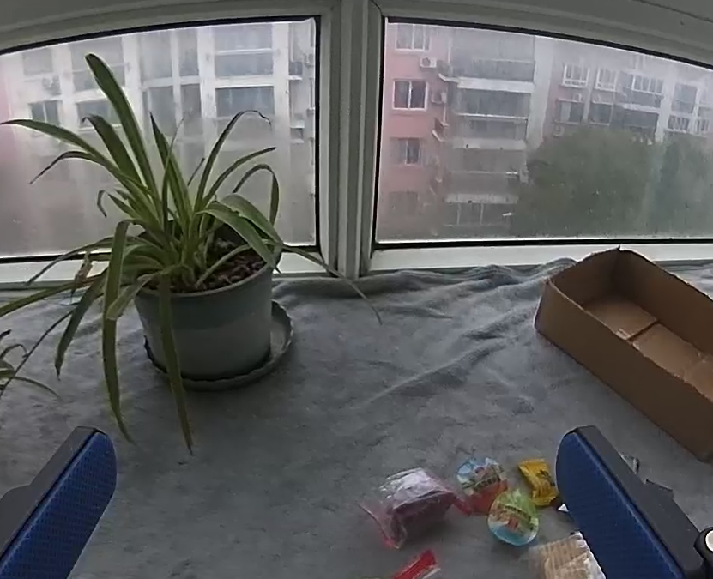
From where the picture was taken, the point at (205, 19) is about 18.8 in away.
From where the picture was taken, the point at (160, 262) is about 16.5 in away.
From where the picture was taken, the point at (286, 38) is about 20.1 in away.
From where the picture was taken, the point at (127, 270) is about 15.5 in away.
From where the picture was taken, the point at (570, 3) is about 18.0 in away.
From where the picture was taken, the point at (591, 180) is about 25.8 in away.
